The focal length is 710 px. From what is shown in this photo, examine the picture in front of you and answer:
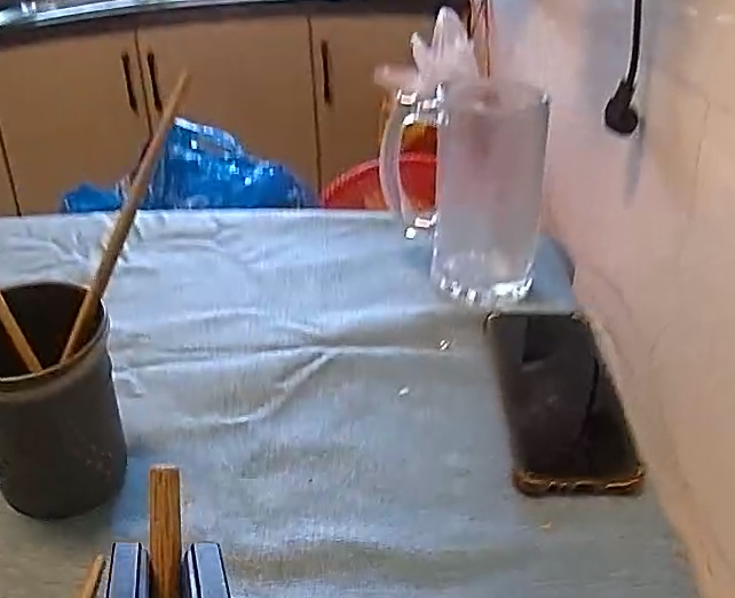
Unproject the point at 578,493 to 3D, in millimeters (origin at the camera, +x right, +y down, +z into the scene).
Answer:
(122, 101, 370)

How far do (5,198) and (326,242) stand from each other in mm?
1275

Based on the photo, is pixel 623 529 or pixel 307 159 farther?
pixel 307 159

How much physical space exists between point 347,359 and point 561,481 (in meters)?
0.16

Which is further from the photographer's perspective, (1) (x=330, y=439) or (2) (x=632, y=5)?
(2) (x=632, y=5)

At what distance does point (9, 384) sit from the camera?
0.27 meters

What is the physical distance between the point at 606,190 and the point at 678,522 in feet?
1.23

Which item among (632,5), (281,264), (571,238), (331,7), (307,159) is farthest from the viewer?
(307,159)

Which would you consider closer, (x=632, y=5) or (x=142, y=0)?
(x=632, y=5)

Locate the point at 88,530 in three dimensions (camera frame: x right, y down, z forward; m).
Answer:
(-0.138, 0.118, 0.323)

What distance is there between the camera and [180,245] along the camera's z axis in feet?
1.91

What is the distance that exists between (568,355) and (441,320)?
96 mm

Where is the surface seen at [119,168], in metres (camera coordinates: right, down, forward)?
(-0.554, -0.307, 1.527)

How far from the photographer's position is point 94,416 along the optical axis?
0.31m

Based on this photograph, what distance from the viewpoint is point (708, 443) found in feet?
1.75

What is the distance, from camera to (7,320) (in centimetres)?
31.4

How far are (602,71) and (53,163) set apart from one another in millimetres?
1245

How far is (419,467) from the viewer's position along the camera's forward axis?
38.1 cm

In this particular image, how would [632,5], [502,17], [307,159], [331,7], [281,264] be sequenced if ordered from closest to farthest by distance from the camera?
[281,264], [632,5], [502,17], [331,7], [307,159]

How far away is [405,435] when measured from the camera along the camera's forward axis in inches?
15.81

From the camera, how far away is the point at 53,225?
611 mm

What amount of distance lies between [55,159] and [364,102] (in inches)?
28.23

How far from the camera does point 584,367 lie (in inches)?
17.65
